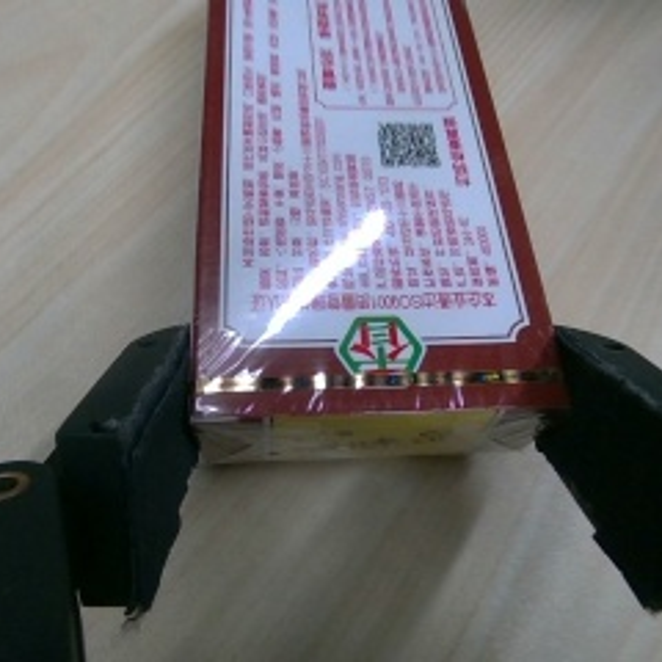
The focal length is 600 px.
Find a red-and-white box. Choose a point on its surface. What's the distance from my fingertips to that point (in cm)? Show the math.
Where the fingertips would meet: at (371, 371), depth ≈ 11.4 cm
Red-and-white box: at (362, 194), depth ≈ 9.3 cm
Forward = object depth - fingertip depth = 9.3 - 11.4 = -2.1 cm
Right of the fingertips ≈ -0.3 cm
Down from the fingertips ≈ -2.9 cm
Straight-line distance = sqrt(forward^2 + right^2 + down^2) = sqrt((-2.1)^2 + (-0.3)^2 + (-2.9)^2) = 3.6 cm
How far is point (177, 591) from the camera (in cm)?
10.8
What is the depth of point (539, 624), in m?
0.11
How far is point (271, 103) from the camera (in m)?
0.10
